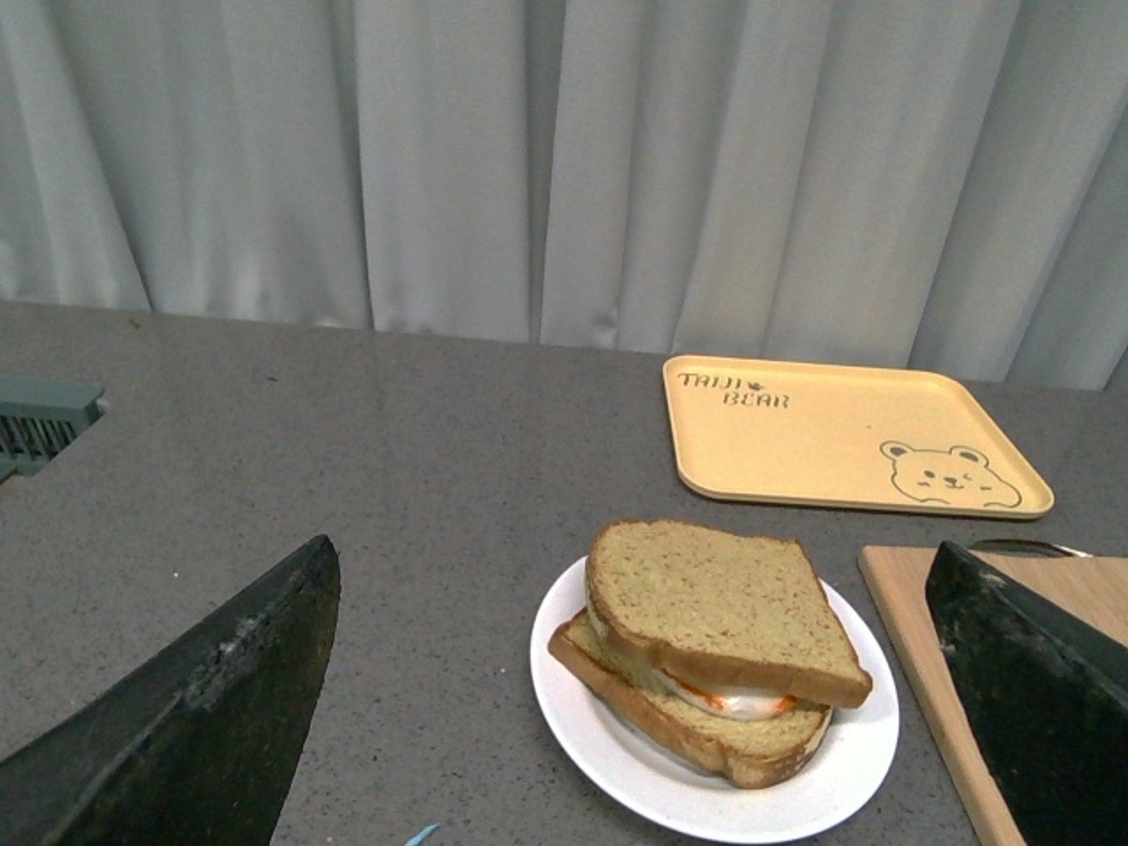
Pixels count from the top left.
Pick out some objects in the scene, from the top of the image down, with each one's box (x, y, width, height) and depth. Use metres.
gray curtain: [0, 0, 1128, 388]; 0.631 m
yellow tray: [663, 356, 391, 164]; 0.637 m
bread sandwich: [548, 520, 324, 268]; 0.336 m
white plate: [531, 559, 368, 285]; 0.346 m

